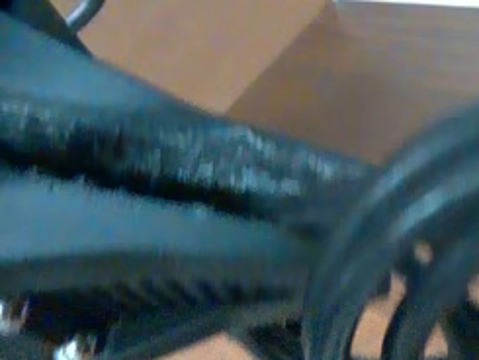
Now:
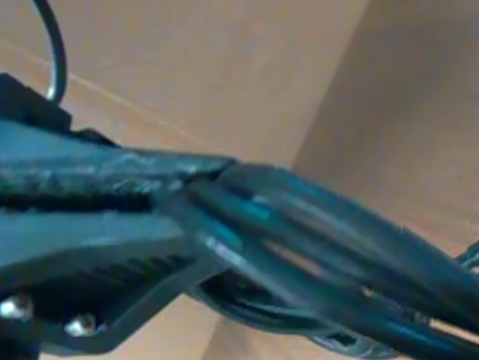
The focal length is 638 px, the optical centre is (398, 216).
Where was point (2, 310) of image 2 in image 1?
moved
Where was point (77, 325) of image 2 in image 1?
moved
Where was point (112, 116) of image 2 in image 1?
hidden
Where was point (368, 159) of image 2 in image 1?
hidden
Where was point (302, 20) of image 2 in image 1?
[231, 32]
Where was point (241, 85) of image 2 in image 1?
[153, 72]
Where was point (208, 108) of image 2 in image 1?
hidden
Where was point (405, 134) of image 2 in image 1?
hidden
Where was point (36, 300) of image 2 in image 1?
moved
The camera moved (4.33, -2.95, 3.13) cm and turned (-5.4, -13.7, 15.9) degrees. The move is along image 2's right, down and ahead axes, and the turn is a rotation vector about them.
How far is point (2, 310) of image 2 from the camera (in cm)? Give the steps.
Same point in image 1: it moved, so can't triangulate
Depth by eye ≈ 15.1 cm
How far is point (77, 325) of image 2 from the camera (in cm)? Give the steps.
Same point in image 1: it moved, so can't triangulate
Depth by eye ≈ 17.0 cm
